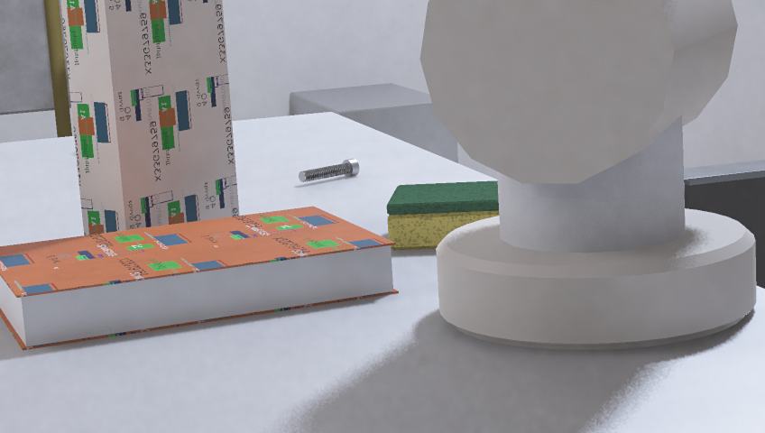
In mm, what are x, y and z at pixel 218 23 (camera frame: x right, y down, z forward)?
(-92, -108, 872)

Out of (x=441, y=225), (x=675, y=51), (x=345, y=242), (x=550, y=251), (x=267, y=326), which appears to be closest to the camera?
(x=675, y=51)

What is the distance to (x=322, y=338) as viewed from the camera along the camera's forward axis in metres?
0.67

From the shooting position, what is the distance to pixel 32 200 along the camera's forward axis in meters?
1.09

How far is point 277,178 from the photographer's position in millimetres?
1118

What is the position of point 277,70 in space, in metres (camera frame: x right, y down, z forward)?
(-0.313, -0.433, 4.628)

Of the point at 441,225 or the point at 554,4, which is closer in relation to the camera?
the point at 554,4

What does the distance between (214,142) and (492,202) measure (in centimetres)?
16.3

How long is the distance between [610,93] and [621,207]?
0.06m

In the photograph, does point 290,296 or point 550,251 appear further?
point 290,296

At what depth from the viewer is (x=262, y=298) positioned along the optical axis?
72.3cm

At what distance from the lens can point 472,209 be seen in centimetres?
83.4

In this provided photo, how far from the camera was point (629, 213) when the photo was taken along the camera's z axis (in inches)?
25.32

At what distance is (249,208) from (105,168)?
0.608 feet

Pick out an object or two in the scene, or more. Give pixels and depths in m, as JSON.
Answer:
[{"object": "book", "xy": [187, 274], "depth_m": 0.708}]

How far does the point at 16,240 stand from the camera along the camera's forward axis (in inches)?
37.12

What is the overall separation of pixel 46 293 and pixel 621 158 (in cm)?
25.8

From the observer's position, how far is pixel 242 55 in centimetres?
459.1
